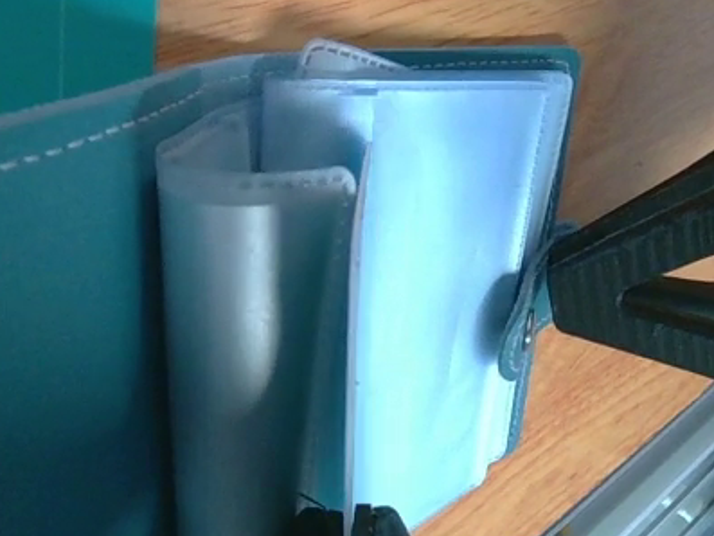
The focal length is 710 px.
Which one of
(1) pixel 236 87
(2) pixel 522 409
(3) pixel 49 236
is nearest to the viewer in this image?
(3) pixel 49 236

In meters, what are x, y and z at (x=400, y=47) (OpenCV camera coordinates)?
(0.008, -0.039, 0.126)

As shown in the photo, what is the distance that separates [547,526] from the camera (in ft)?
0.744

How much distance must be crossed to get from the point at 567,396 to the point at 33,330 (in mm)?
168

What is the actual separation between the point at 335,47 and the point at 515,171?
47 millimetres

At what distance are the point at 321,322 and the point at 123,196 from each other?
0.094 feet

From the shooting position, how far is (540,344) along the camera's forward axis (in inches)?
7.40

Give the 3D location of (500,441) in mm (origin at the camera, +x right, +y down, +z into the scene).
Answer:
(36, 43, 174)

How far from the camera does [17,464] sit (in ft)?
0.243

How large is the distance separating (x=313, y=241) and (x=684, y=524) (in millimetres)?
295

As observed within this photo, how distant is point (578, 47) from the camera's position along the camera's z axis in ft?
0.517

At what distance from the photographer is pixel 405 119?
0.358 feet

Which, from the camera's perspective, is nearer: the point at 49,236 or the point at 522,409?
the point at 49,236

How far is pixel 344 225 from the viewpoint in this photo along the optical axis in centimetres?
8.6

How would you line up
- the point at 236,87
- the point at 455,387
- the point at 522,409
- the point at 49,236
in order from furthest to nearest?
the point at 522,409
the point at 455,387
the point at 236,87
the point at 49,236

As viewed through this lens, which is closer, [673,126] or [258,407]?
[258,407]

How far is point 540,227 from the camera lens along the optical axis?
5.96 inches

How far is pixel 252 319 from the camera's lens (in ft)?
0.272

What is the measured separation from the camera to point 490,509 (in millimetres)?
200

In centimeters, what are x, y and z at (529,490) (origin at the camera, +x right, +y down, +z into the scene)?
(5.2, 6.7, 21.2)

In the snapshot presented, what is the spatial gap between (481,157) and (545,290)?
0.045 meters

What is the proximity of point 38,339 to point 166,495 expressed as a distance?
40 millimetres

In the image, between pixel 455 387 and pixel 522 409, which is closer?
pixel 455 387
